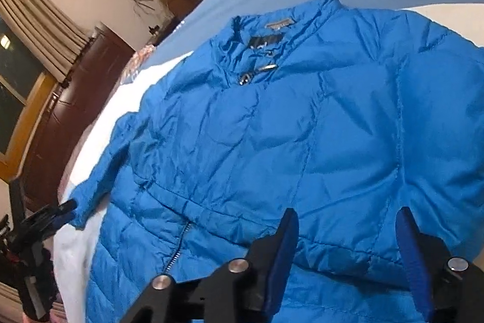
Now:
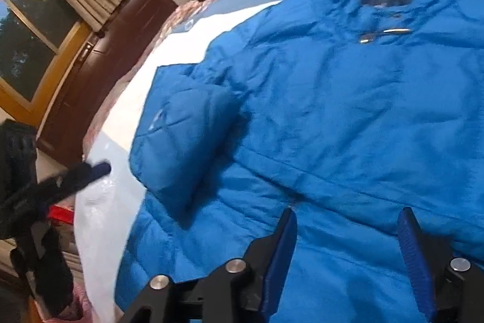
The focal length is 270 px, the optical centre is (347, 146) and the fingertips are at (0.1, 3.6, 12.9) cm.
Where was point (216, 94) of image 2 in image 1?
[135, 143]
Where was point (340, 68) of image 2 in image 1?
[217, 110]
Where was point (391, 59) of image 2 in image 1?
[253, 96]
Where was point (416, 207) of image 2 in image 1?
[248, 220]
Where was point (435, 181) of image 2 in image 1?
[265, 197]
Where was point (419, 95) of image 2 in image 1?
[267, 124]
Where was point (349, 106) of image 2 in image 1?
[217, 142]
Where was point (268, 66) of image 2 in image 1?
[174, 115]
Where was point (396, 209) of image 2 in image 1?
[237, 223]
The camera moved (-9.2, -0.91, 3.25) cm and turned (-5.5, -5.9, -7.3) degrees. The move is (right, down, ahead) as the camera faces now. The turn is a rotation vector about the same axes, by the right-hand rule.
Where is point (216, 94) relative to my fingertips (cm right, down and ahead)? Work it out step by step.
Match in image 1: (135, 143)
Lens distortion: too large to triangulate
Depth by eye ≈ 22.9 cm
Right of the camera ≈ -12.3 cm
Down from the camera ≈ -4.9 cm
From the fingertips = (right, down, depth) - fingertips = (-12.3, -4.9, 22.9) - (0.1, 3.6, 12.9) = (-12.4, -8.5, 10.0) cm
Is that point where the fingertips would close? no
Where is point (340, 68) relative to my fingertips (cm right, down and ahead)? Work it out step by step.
Match in image 1: (217, 110)
Lens distortion: too large to triangulate
Depth by eye ≈ 22.0 cm
Right of the camera = (x - centre x) · depth / focal length = (340 - 347) · 22.0 / 270 = -0.6 cm
Down from the camera = (y - centre y) · depth / focal length = (68 - 146) · 22.0 / 270 = -6.4 cm
From the fingertips = (right, down, depth) - fingertips = (-0.6, -6.4, 22.0) - (0.1, 3.6, 12.9) = (-0.7, -10.0, 9.1) cm
Is that point where the fingertips would close? no
